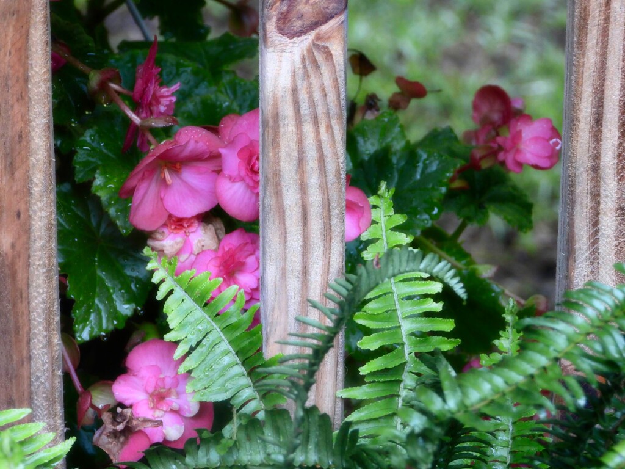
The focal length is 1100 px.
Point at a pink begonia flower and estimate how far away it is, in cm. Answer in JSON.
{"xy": [149, 98], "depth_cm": 91.9}
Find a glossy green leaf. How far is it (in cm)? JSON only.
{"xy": [98, 265], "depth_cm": 95.5}
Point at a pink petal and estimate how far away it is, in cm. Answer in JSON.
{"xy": [148, 203], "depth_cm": 89.0}
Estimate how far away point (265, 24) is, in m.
0.78
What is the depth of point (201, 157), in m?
0.90
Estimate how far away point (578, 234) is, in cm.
85.5
